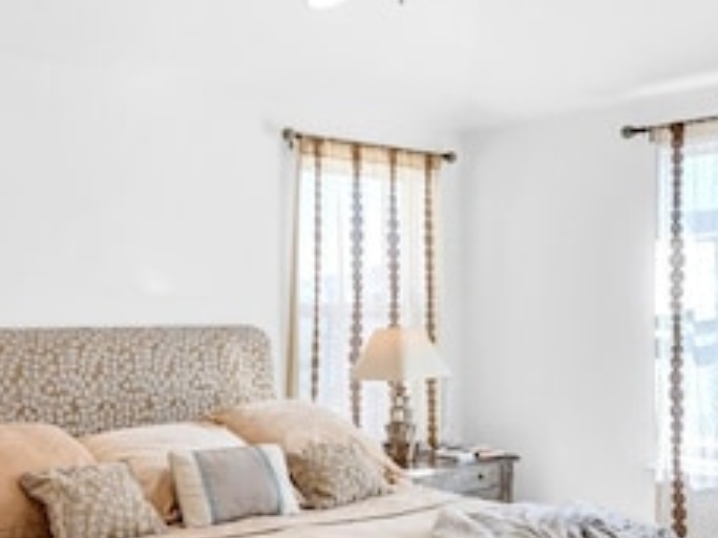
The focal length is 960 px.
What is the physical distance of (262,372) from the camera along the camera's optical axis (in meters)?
4.52

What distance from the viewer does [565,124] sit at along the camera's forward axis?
17.3ft

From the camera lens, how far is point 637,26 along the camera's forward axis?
442 cm

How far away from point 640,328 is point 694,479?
2.53ft

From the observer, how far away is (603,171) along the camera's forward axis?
5114mm

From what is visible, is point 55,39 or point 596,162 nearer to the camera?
point 55,39

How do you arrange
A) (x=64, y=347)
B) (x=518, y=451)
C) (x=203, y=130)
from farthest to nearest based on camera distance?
(x=518, y=451), (x=203, y=130), (x=64, y=347)

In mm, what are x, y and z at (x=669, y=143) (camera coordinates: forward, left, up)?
(4847, -1482, 601)

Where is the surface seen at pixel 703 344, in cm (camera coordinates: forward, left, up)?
(471, -161, -37)

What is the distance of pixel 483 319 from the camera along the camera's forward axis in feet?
18.5

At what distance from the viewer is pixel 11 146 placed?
3885 millimetres

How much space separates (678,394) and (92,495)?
3028 millimetres

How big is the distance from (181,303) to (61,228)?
689 mm

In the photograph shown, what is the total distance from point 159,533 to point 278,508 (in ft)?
1.59

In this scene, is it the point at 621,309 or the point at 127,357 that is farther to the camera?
the point at 621,309

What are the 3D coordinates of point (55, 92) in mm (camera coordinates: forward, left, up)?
(4027, 1301, 745)

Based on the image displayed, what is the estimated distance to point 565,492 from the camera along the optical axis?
5.24 metres

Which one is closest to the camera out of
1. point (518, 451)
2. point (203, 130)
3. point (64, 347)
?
point (64, 347)

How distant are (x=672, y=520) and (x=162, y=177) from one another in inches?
116

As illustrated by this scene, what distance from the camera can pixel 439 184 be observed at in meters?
5.58

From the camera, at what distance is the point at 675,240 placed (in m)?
4.82

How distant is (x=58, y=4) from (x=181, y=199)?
109 cm
